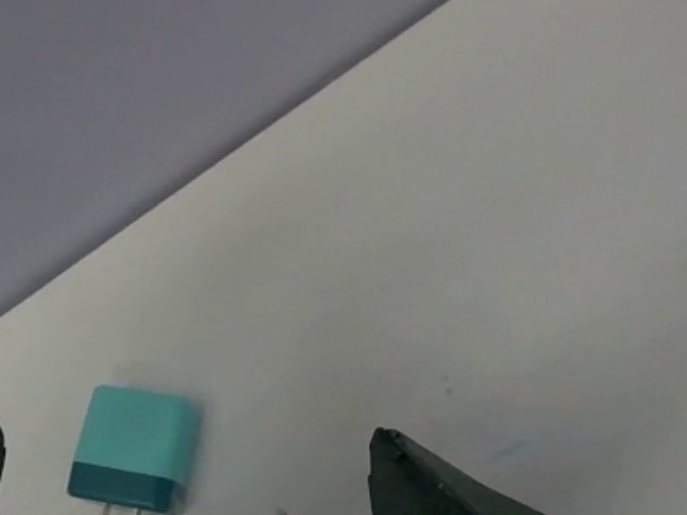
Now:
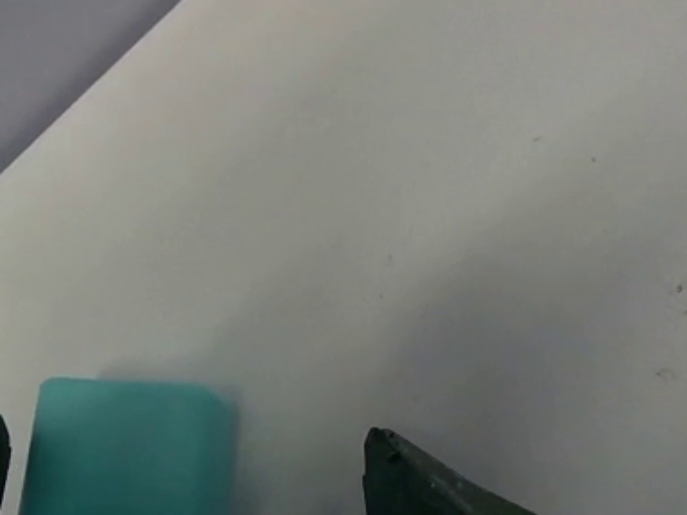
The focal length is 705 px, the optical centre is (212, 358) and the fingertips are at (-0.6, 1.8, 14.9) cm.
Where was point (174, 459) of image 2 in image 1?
[165, 434]
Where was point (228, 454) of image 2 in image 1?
[195, 438]
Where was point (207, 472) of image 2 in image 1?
[182, 444]
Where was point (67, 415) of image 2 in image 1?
[107, 405]
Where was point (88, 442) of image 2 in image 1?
[118, 420]
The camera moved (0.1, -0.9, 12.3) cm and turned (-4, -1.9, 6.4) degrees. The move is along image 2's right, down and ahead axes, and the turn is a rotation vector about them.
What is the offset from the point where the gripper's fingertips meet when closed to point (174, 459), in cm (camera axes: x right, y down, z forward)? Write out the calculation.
Match in image 1: (165, 434)
Lens distortion: small
Corrected for the turn = (165, 434) rotated by (4, 1.9, -6.4) degrees = (195, 388)
Disparity in y = 388 − 459 = -71 px
Pixels from centre = 388 − 358 = 30 px
Depth = (focal length × move down − pixels from centre × move ahead) / disparity = (705 × (-0.9) − 30 × 12.3) / (-71) = (-634.5 − 369) / (-71) = -1003.5 / (-71) = 14.1 cm
Right of the camera = (x − centre x) × depth / focal length = (174 − 212) × 14.1 / 705 = -0.8 cm
Down from the camera = (y − centre y) × depth / focal length = (459 − 358) × 14.1 / 705 = 2.0 cm
From the fingertips = (right, down, depth) − fingertips = (-0.8, 2.0, 14.1) − (-0.6, 1.8, 14.9) = (-0.2, 0.2, -0.8) cm
Between the fingers? yes
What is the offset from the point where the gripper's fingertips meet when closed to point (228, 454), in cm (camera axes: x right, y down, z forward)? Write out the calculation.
Match in image 1: (195, 438)
Lens distortion: small
Corrected for the turn = (195, 438) rotated by (4, 1.9, -6.4) degrees = (225, 389)
Disparity in y = 389 − 454 = -65 px
Pixels from centre = 389 − 358 = 31 px
Depth = (focal length × move down − pixels from centre × move ahead) / disparity = (705 × (-0.9) − 31 × 12.3) / (-65) = (-634.5 − 381.3) / (-65) = -1015.8 / (-65) = 15.6 cm
Right of the camera = (x − centre x) × depth / focal length = (228 − 212) × 15.6 / 705 = 0.4 cm
Down from the camera = (y − centre y) × depth / focal length = (454 − 358) × 15.6 / 705 = 2.1 cm
From the fingertips = (right, down, depth) − fingertips = (0.4, 2.1, 15.6) − (-0.6, 1.8, 14.9) = (1.0, 0.3, 0.7) cm
Between the fingers? yes
